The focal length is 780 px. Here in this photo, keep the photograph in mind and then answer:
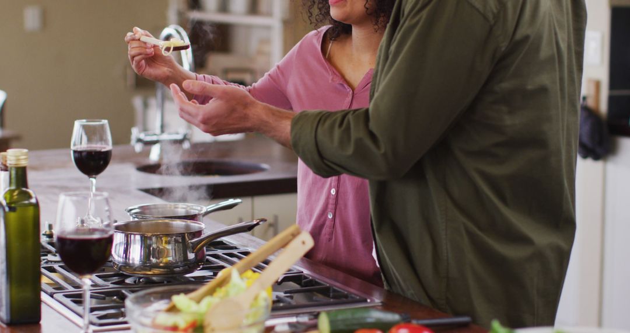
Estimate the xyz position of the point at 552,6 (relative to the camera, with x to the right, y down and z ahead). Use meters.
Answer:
(0.43, -0.29, 1.42)

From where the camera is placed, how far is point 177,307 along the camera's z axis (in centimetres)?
100

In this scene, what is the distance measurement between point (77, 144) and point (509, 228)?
0.98 m

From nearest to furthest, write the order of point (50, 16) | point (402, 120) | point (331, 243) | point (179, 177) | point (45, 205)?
point (402, 120), point (331, 243), point (45, 205), point (179, 177), point (50, 16)

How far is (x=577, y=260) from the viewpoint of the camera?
11.2 ft

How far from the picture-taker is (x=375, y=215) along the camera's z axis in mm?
1432

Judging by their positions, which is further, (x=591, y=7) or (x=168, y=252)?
(x=591, y=7)

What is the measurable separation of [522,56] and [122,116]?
201 inches

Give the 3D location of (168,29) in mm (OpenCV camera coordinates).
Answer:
(-504, -470, 2689)

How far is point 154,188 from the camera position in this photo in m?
2.46

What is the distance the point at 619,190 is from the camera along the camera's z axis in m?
3.23

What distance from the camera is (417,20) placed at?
1.25 metres

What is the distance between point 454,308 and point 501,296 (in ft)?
0.30

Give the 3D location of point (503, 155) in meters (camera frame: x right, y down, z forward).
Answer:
(0.33, -0.02, 1.36)

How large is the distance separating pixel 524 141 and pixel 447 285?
288mm

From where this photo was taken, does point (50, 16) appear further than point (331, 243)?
Yes

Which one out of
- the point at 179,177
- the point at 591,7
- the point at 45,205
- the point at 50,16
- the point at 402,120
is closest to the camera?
the point at 402,120

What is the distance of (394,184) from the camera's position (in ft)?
4.69

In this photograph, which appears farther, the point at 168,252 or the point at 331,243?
the point at 331,243

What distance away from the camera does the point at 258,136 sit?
526 centimetres

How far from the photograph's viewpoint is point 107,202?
108 cm

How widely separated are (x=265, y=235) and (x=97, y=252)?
1.66 metres

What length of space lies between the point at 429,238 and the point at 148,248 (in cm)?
51
